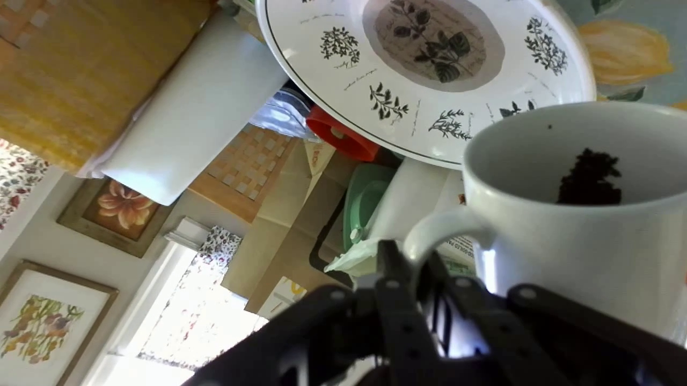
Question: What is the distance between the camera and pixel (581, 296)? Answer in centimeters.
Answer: 10.6 cm

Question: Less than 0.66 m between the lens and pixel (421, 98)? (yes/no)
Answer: Yes

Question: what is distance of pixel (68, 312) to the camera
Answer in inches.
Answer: 61.7 in

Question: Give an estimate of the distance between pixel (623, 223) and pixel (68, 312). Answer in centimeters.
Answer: 192.9 cm

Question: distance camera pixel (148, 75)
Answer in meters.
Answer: 0.488 m

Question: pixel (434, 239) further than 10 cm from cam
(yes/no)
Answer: Yes

